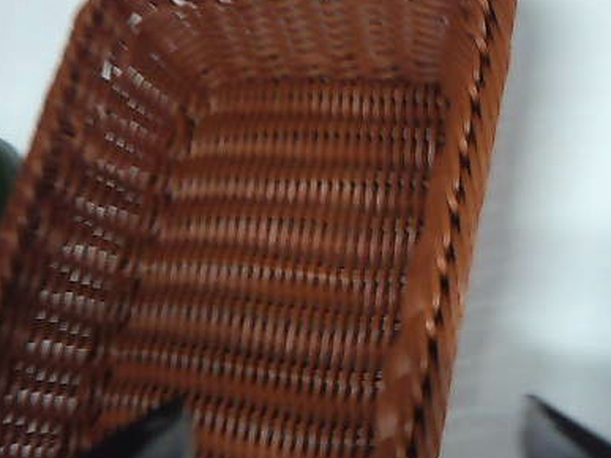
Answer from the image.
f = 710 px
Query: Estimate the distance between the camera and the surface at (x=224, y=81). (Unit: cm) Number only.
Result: 37
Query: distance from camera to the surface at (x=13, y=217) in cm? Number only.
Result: 30
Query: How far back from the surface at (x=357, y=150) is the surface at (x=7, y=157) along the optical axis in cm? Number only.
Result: 6
